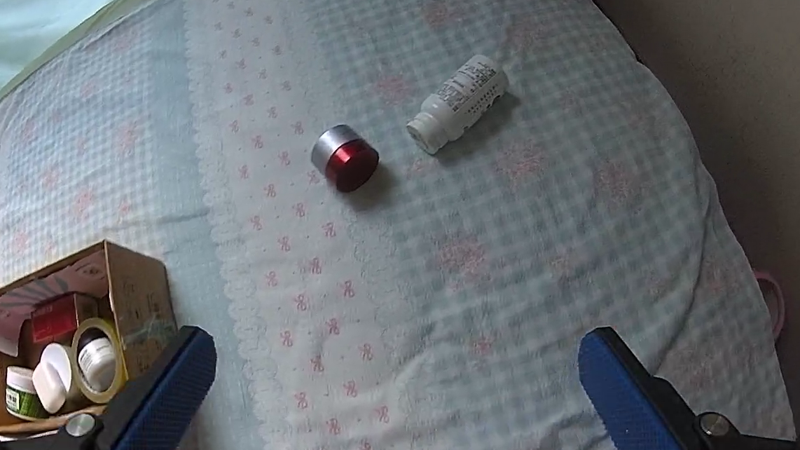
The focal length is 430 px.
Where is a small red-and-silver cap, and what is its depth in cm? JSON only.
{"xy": [345, 158], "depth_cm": 38.9}
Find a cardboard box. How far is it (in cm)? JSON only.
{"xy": [127, 282], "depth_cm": 35.5}
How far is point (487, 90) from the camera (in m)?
0.398
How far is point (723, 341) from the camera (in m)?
0.313
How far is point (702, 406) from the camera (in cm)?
29.7
